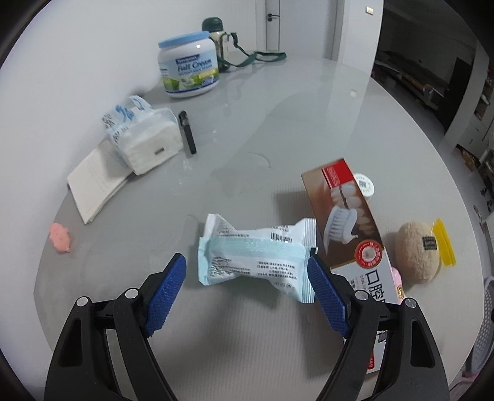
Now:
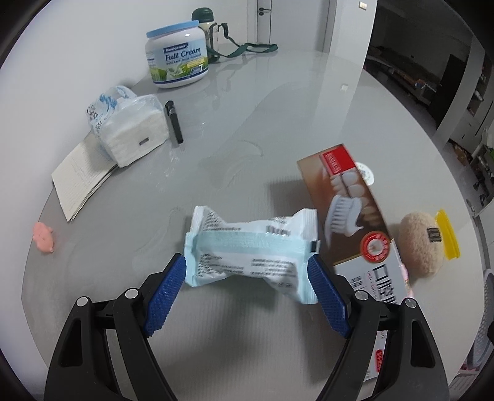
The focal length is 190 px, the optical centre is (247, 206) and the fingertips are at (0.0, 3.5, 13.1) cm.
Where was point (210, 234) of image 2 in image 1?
[222, 239]
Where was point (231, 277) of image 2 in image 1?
[239, 277]
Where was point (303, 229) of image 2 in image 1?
[304, 236]
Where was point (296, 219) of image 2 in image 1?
[297, 227]
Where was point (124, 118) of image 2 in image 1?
[141, 130]
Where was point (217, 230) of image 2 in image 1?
[228, 236]
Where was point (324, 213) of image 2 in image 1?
[323, 222]
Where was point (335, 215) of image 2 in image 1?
[333, 224]
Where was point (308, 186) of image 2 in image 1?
[310, 197]
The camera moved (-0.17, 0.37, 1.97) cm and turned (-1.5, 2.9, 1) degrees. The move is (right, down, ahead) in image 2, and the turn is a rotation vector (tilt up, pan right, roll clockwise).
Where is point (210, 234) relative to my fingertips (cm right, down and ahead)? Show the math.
In image 1: (222, 239)
Lens distortion: small
Corrected for the turn = (222, 239) rotated by (1.5, -2.9, -1) degrees = (213, 235)
Disparity in x = 213 - 210 = 3 px, too small to triangulate
Depth ~ 13.8 cm
Right of the camera = (x - centre x) * depth / focal length = (210 - 247) * 13.8 / 190 = -2.7 cm
Down from the camera = (y - centre y) * depth / focal length = (234 - 206) * 13.8 / 190 = 2.0 cm
From the fingertips = (right, down, depth) - fingertips = (-2.7, 2.0, 13.8) - (0.0, 3.5, 13.1) = (-2.7, -1.5, 0.7) cm
Between the fingers? maybe
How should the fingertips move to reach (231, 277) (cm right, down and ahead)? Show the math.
In image 1: (239, 277)
Lens distortion: small
Corrected for the turn = (239, 277) rotated by (1.5, -2.9, -1) degrees = (231, 272)
Disparity in y = 272 - 277 = -5 px, too small to triangulate
Depth ~ 15.5 cm
Right of the camera ~ -1.4 cm
Down from the camera ~ 6.1 cm
From the fingertips = (right, down, depth) - fingertips = (-1.4, 6.1, 15.5) - (0.0, 3.5, 13.1) = (-1.4, 2.6, 2.4) cm
Between the fingers? no
